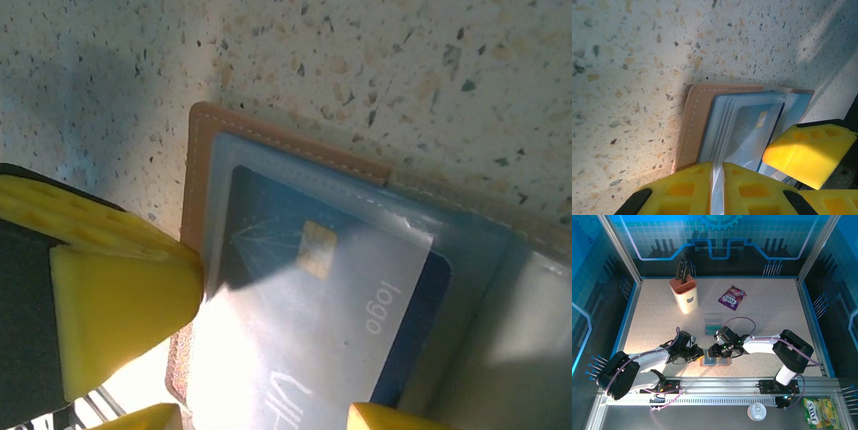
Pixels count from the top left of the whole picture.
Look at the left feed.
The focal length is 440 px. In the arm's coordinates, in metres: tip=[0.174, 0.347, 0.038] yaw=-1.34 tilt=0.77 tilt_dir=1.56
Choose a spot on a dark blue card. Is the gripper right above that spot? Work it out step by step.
Dark blue card: pixel (335, 325)
Going straight down, the gripper lands at: (306, 396)
Offset right in the image ≈ 0.007 m
Offset up in the image ≈ 0.021 m
Image right, in the arm's axes = (cos(yaw), sin(yaw)) = (cos(-1.34), sin(-1.34)) = (0.229, -0.973)
Image up, in the arm's axes = (-sin(yaw), cos(yaw)) = (0.973, 0.229)
Move = offset right * image right + offset up * image up = 0.007 * (0.229, -0.973) + 0.021 * (0.973, 0.229) = (0.022, -0.002) m
New position = tip + move = (0.174, 0.347) + (0.022, -0.002) = (0.196, 0.345) m
Length of the move = sqrt(0.022^2 + (-0.002)^2) = 0.022 m
Lined up (within 0.02 m)? 0.022 >= 0.02, so no
